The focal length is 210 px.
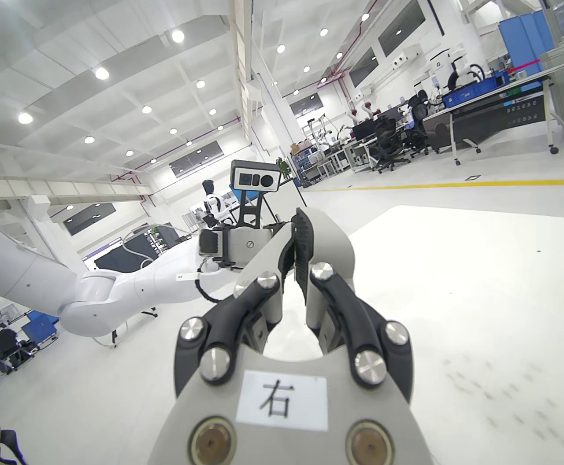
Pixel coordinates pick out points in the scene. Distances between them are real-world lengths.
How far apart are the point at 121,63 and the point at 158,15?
3.393 ft

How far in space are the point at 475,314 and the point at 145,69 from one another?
517.7cm

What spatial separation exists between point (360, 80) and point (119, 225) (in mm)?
7925

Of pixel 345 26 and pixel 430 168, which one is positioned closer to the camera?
pixel 430 168

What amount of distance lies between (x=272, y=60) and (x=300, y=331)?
19.943ft

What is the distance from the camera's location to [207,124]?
634.4cm

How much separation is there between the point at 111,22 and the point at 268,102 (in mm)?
3217

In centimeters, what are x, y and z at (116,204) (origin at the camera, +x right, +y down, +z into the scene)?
(-468.3, -43.7, 554.6)

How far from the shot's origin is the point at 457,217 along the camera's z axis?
1.506ft

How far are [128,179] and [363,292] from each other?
296.09 inches

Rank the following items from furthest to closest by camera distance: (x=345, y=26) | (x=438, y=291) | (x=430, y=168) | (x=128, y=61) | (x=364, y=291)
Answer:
1. (x=345, y=26)
2. (x=128, y=61)
3. (x=430, y=168)
4. (x=364, y=291)
5. (x=438, y=291)

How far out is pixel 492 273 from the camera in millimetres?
298

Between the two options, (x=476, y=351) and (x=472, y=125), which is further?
(x=472, y=125)

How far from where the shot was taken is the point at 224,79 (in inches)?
198.64

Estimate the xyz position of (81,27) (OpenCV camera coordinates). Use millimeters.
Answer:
(-2720, -2538, 2384)

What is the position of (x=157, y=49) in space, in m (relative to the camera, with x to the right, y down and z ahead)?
(-2.235, -2.926, 3.395)

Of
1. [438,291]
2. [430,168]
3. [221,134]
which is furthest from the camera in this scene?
[221,134]

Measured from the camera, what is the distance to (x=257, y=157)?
6.754 meters

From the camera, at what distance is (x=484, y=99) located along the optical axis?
6.619 ft

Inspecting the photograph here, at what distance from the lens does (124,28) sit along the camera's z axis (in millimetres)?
2743

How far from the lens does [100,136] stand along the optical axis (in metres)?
4.425

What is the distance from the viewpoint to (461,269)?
335 millimetres

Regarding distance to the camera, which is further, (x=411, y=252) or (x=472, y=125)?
(x=472, y=125)
